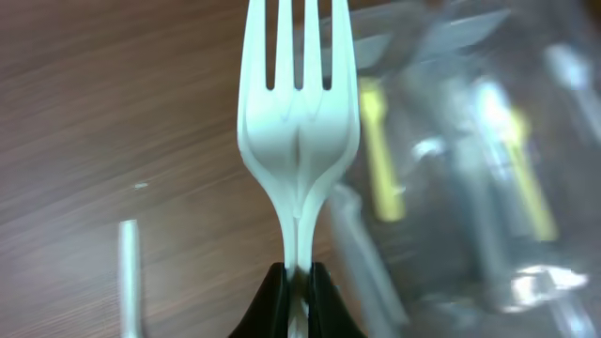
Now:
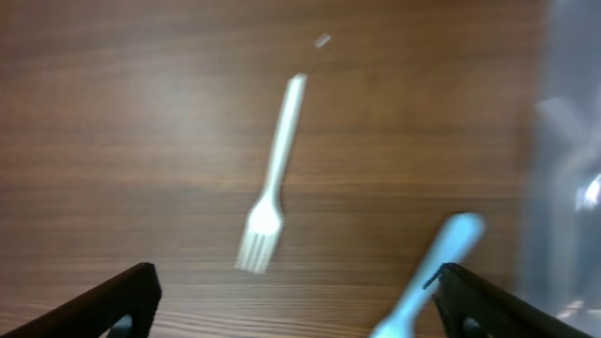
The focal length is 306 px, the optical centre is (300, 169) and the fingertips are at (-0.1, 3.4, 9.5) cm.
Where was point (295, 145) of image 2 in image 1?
[144, 279]
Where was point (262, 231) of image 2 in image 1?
out of view
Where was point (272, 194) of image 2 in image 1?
[134, 332]
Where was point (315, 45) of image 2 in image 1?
[135, 187]
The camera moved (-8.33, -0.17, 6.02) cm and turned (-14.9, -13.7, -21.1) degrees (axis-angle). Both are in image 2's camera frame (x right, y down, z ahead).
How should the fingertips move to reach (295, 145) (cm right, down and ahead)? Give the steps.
In image 1: (144, 279)
Lens distortion: small
Without the rotation = (144, 279) rotated by (14.9, 13.7, 21.1) degrees = (219, 148)
Shift in x = 219 − 295 = -76 px
Pixels from centre = 219 − 300 = -81 px
Depth = (focal length × move right − pixels from centre × move ahead) ÷ shift = (306 × (-8.33) − (-81) × 6.02) ÷ (-76) = (-2548.98 − (-487.62)) ÷ (-76) = -2061.36 ÷ (-76) = 27.1 cm
Right of the camera = (x − centre x) × depth ÷ focal length = (295 − 300) × 27.1 ÷ 306 = -0.4 cm
Down from the camera = (y − centre y) × depth ÷ focal length = (145 − 169) × 27.1 ÷ 306 = -2.1 cm
From the fingertips = (right, down, depth) − fingertips = (-0.4, -2.1, 27.1) − (-0.1, 3.4, 9.5) = (-0.3, -5.5, 17.6) cm
Between the fingers? no
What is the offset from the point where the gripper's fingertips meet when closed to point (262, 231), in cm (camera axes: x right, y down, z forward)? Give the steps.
In image 1: out of view, so can't triangulate
Depth ≈ 27.0 cm
Right of the camera = (x − centre x) × depth ÷ focal length = (262 − 300) × 27.0 ÷ 306 = -3.4 cm
Down from the camera = (y − centre y) × depth ÷ focal length = (231 − 169) × 27.0 ÷ 306 = 5.5 cm
From the fingertips = (right, down, depth) − fingertips = (-3.4, 5.5, 27.0) − (-0.1, 3.4, 9.5) = (-3.3, 2.1, 17.5) cm
Between the fingers? no
